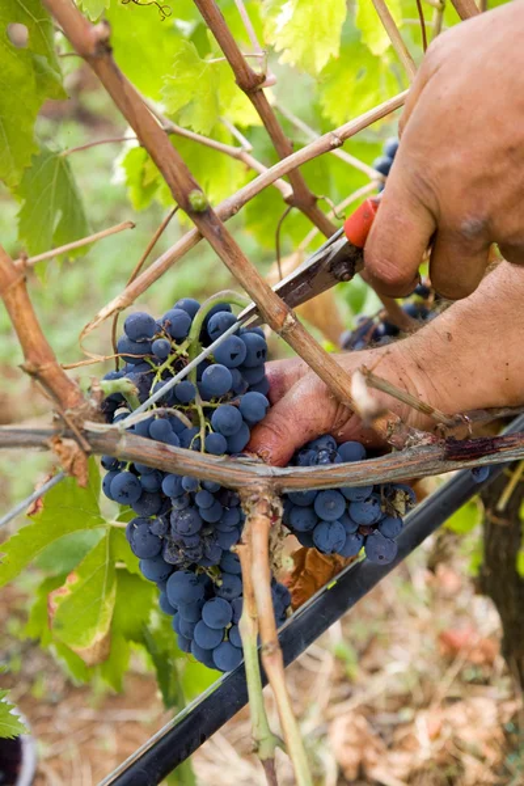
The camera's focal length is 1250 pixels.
1. Which one is more in the foreground, the dried brown leaf at pixel x=313, y=573 or the pruning shears at pixel x=326, y=262?
[A] the dried brown leaf [B] the pruning shears
[B]
2. Which one is more in the foreground, the grape cluster at pixel x=189, y=503 or point x=88, y=628?
[A] the grape cluster at pixel x=189, y=503 [B] point x=88, y=628
[A]
3. Which one is more in the foreground, point x=502, y=46 or the green grape leaf at pixel x=87, y=604?
[A] point x=502, y=46 [B] the green grape leaf at pixel x=87, y=604
[A]
4. Which one is more in the foreground, point x=434, y=143 or point x=195, y=91?
[A] point x=434, y=143 [B] point x=195, y=91
[A]
5. Estimate the true distance between the green grape leaf at pixel x=87, y=604 and the dried brown leaf at pixel x=313, y=573.
[A] 13.4cm [B] 19.7cm
[A]
